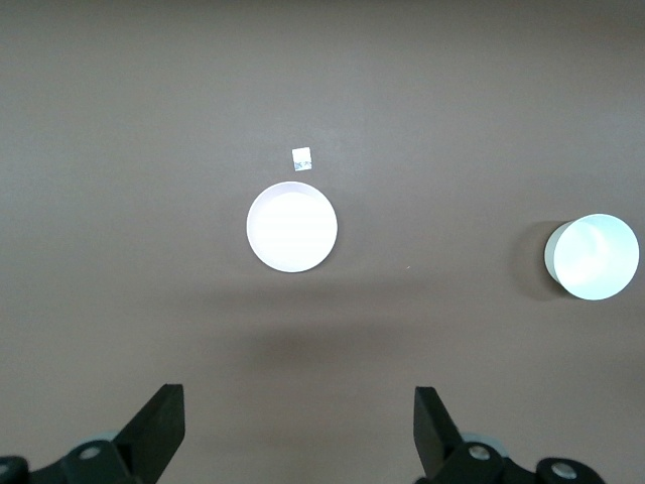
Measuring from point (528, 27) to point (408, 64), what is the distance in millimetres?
170

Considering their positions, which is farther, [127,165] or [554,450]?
[554,450]

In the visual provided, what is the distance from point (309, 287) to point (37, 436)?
472mm

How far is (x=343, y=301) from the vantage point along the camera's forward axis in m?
0.570

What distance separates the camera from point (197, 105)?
534 mm

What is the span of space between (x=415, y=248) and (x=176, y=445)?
46.3 centimetres

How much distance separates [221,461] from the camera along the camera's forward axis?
595mm

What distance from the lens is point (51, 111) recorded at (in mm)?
531

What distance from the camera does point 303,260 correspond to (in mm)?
559

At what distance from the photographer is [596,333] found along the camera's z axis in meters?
0.582

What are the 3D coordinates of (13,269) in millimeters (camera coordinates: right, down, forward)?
(-450, 34, 558)

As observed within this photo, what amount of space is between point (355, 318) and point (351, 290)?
0.135ft

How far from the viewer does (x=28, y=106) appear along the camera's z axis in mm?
530

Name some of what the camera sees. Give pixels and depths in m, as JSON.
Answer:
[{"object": "pink bowl", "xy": [292, 227], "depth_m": 0.555}, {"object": "white bowl", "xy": [593, 257], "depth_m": 0.560}, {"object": "small white tag", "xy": [301, 157], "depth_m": 0.545}]

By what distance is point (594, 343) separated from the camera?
1.912ft

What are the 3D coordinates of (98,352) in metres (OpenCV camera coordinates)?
(-0.337, 0.157, 0.574)
